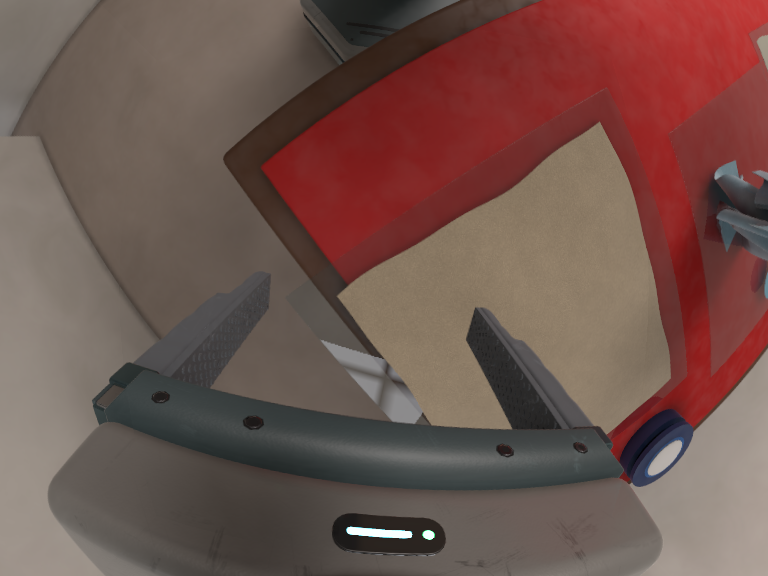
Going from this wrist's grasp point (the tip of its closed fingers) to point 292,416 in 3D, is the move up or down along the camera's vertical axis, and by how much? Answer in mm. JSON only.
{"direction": "down", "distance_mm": 17}

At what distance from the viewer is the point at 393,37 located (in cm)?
33.2

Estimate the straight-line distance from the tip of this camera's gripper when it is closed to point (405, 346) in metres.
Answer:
0.25

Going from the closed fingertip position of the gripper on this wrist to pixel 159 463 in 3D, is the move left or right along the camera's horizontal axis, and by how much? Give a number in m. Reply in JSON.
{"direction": "left", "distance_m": 0.034}

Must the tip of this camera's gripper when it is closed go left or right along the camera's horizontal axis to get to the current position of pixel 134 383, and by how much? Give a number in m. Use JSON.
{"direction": "left", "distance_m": 0.054}

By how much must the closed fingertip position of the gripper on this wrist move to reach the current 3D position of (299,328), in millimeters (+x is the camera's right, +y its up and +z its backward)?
(-309, -139, -1021)

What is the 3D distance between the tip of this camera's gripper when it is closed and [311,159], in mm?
243

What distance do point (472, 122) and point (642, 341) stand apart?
0.46 metres

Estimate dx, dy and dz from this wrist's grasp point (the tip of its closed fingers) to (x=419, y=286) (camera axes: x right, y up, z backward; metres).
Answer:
(0.052, 0.014, -0.209)

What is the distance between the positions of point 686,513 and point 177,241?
2.16 metres

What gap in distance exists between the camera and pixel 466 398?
18.61 inches

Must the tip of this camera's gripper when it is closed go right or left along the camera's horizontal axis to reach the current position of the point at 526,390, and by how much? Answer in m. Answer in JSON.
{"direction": "right", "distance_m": 0.067}

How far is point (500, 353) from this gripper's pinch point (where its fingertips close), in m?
0.08

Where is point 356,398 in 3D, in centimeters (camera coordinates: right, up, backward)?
(-11.3, -45.5, -133.2)

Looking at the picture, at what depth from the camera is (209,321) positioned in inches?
4.89

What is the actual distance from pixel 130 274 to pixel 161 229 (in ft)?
0.90

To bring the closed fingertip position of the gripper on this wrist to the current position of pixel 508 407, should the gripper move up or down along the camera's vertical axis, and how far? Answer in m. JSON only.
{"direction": "down", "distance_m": 0.042}

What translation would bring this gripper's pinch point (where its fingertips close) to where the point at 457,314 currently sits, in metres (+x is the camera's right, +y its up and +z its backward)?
(0.103, -0.022, -0.222)

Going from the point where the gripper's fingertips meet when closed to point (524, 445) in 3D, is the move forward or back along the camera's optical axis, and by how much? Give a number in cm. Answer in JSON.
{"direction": "back", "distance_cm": 13.5}

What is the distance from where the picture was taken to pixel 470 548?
0.04 metres
